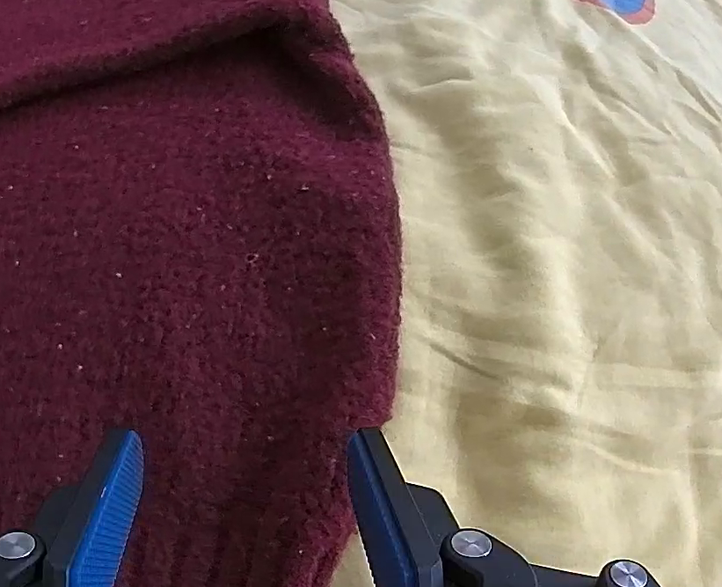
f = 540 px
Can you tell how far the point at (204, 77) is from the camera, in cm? roughly 22.3cm
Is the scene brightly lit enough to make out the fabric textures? Yes, it's well lit
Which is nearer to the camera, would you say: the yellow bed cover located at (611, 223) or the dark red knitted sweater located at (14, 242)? the dark red knitted sweater
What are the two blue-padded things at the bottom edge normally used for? Gripping and picking things up
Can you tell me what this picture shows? A fuzzy dark red piece of fabric lies on a wrinkled pale yellow cloth, with a gripper's two blue-and-black fingers reaching in from the bottom.
